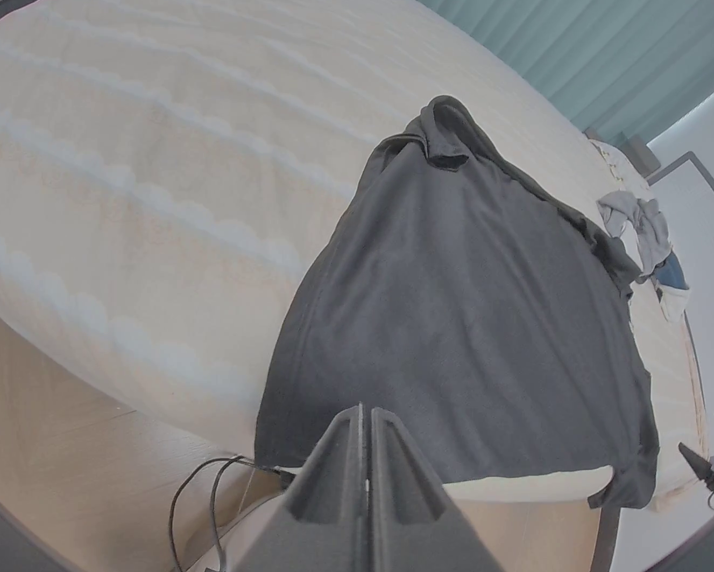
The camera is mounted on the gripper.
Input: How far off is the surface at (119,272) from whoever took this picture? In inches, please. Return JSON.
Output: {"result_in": 4.7}
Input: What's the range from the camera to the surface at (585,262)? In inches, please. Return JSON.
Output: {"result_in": 13.7}
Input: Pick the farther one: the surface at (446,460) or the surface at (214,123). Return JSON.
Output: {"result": "surface at (214,123)"}
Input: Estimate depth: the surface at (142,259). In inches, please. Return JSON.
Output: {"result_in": 5.0}
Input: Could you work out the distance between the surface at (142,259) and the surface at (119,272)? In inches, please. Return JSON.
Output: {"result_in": 0.6}
